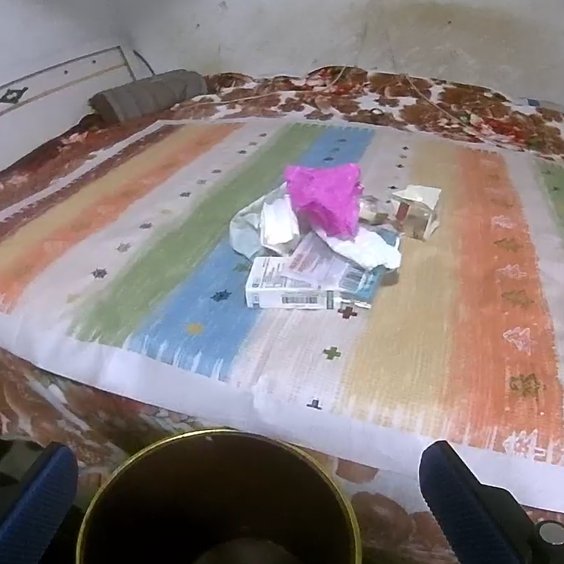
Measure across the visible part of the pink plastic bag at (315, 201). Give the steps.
True size ≈ 7.3 cm
Endpoints: (291, 203), (359, 200)
Size in pixels = √((359 - 291)² + (203 - 200)²) = 68 px
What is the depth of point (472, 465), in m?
0.307
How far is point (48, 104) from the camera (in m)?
1.154
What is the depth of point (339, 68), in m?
1.188
